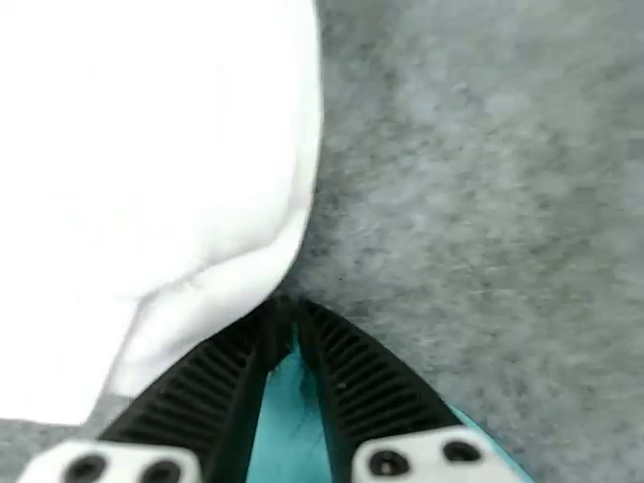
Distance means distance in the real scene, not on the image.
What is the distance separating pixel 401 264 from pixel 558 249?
40mm

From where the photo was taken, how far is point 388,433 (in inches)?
3.22

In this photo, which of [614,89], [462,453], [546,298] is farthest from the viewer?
[546,298]

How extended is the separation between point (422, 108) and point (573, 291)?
0.217 feet

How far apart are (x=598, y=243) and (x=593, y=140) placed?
27 millimetres

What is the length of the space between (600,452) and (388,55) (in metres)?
0.145

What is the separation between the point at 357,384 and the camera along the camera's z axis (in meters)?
0.093

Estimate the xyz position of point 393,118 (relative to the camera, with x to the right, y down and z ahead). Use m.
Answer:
(0.019, -0.026, 0.101)

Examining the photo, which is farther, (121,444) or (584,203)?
(584,203)

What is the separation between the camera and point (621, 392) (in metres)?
0.139

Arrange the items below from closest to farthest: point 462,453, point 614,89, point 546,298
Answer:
point 462,453 → point 614,89 → point 546,298

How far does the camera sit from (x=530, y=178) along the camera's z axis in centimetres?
10.8

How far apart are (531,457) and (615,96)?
11.4cm

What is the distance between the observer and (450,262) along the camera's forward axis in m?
0.118

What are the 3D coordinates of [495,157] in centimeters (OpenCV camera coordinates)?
(4.3, -1.8, 10.6)

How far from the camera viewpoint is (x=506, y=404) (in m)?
0.139

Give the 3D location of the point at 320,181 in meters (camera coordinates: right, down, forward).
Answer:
(0.002, -0.013, 0.108)

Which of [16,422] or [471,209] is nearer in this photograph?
[471,209]

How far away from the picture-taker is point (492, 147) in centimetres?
10.5

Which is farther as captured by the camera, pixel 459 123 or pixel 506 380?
pixel 506 380

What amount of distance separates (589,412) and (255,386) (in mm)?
108

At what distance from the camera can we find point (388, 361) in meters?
0.099

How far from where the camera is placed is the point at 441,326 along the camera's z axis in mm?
126
